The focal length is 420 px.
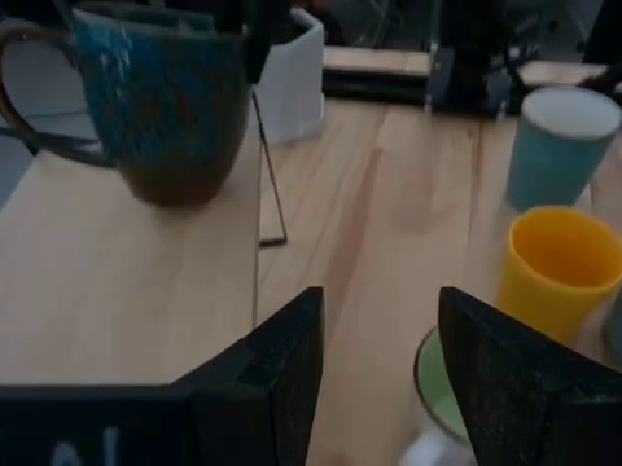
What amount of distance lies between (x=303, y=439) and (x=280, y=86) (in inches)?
20.35

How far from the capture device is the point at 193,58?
0.733 ft

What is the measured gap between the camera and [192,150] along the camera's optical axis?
0.25 metres

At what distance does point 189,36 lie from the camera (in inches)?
8.60

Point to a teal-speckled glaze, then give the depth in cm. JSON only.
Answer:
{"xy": [166, 110], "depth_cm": 23.4}

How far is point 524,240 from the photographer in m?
0.34

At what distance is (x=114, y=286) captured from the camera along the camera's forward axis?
10.45 inches

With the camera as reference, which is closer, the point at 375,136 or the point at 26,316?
the point at 26,316

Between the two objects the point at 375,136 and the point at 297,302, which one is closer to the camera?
the point at 297,302

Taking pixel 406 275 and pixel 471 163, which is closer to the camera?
pixel 406 275

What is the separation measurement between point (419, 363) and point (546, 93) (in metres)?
0.34

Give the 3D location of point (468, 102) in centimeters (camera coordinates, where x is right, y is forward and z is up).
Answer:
(23.4, 60.4, 19.3)

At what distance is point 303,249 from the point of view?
1.535 feet

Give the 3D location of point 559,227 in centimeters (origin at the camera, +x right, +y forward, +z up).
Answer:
(21.1, 33.7, 0.5)

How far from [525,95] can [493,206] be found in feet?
0.81

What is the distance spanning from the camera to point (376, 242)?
0.46 m

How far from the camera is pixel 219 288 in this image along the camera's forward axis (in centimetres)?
25.6

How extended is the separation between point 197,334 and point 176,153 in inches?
4.07
